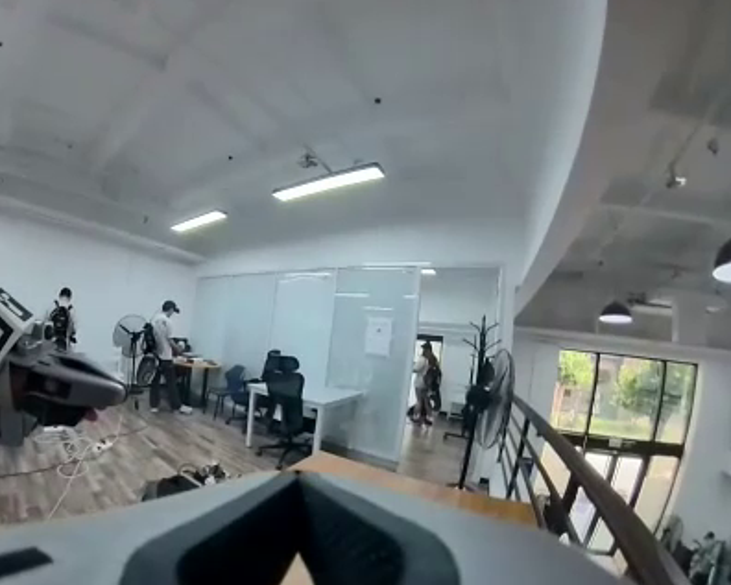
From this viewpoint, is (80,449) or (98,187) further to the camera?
(98,187)

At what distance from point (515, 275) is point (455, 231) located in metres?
0.907

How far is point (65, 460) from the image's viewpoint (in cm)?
121.5

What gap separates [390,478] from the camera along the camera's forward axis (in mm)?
1060

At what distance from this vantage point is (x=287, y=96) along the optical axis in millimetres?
2554

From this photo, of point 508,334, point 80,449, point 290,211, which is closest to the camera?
point 80,449

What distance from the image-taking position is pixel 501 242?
10.948ft

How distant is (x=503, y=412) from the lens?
189.9cm

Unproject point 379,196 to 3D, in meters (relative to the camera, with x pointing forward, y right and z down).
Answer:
(3.987, 0.218, -1.370)

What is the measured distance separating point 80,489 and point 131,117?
3.855m

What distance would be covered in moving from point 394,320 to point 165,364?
334.2 cm

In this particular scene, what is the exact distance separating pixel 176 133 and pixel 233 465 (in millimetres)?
3922

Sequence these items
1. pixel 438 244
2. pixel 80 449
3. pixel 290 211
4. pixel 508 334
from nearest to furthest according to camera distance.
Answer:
1. pixel 80 449
2. pixel 508 334
3. pixel 438 244
4. pixel 290 211

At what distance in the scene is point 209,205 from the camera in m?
4.383

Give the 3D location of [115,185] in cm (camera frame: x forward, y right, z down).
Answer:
(334.8, -392.9, -195.4)

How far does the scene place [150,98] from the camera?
2183 mm

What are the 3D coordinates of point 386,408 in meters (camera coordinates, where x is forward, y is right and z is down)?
(3.249, 0.296, 1.416)

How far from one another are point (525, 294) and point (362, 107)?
2717 mm

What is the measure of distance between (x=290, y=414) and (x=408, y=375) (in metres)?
1.509

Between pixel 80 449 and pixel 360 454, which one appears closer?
pixel 80 449

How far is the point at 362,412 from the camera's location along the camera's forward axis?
130.18 inches

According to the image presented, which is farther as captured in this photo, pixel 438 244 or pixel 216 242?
pixel 216 242

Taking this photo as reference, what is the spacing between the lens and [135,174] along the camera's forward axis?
327.9 cm
